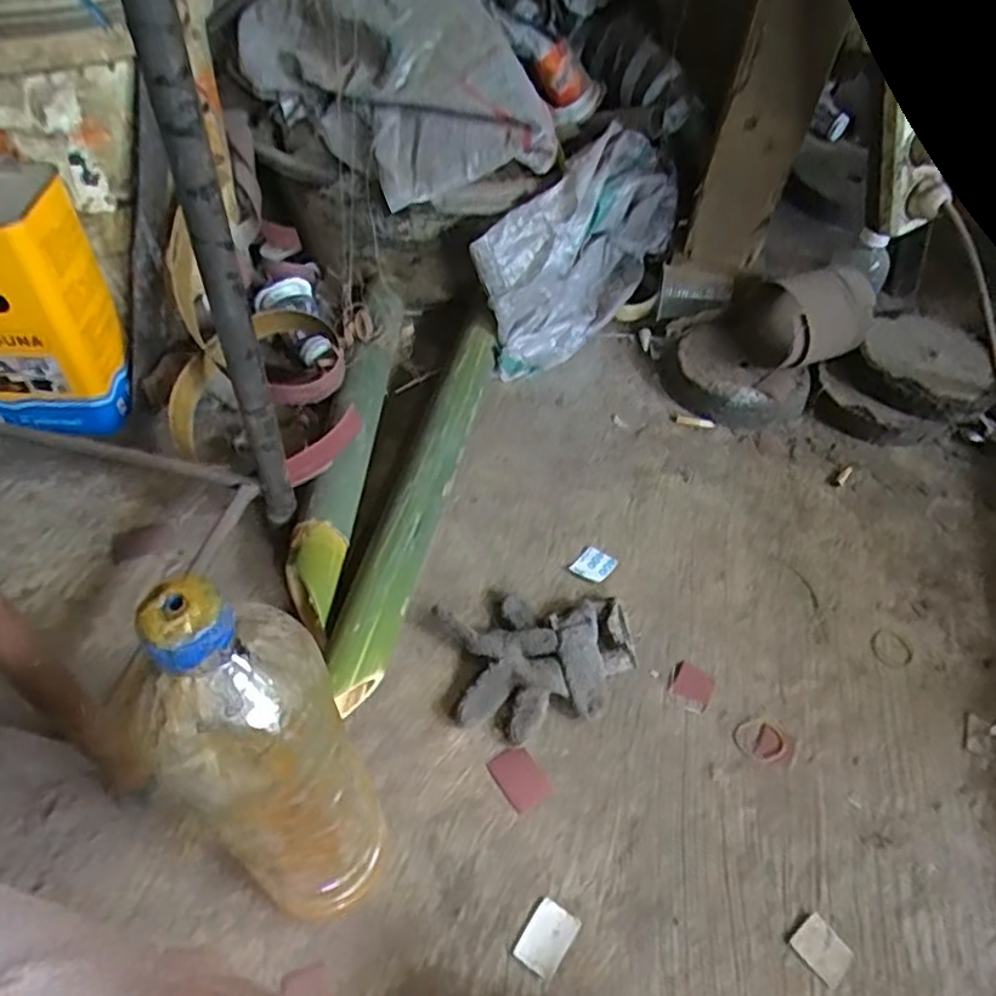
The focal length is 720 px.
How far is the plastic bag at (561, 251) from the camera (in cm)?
83.1
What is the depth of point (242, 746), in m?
0.323
